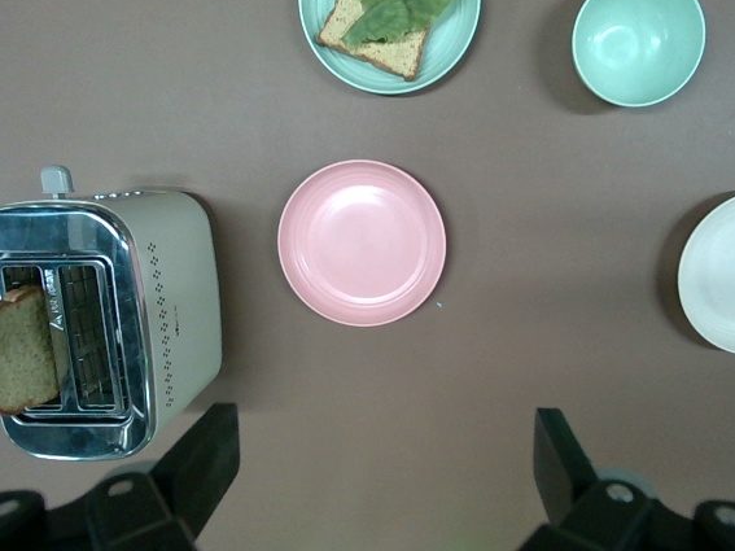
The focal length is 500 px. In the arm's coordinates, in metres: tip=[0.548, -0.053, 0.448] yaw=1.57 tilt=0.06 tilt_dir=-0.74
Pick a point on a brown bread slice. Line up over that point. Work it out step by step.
Brown bread slice: at (27, 350)
Going straight down, the gripper lands at: (425, 248)
Gap right in the picture ≈ -0.356 m
Gap up in the picture ≈ -0.062 m
Picture right, in the arm's axes = (cos(yaw), sin(yaw)) = (cos(1.57), sin(1.57)) = (0.001, 1.000)
Picture up, in the arm's axes = (-sin(yaw), cos(yaw)) = (-1.000, 0.001)
Move = gap right × picture right + gap up × picture up = -0.356 × (0.001, 1.000) + (-0.062) × (-1.000, 0.001) = (0.062, -0.356) m
Goal = tip + move = (0.548, -0.053) + (0.062, -0.356) = (0.610, -0.409) m
Length of the move = √(0.062² + (-0.356)²) = 0.361 m
Lined up before moving (within 0.02 m)? 0.361 ≥ 0.02, so no
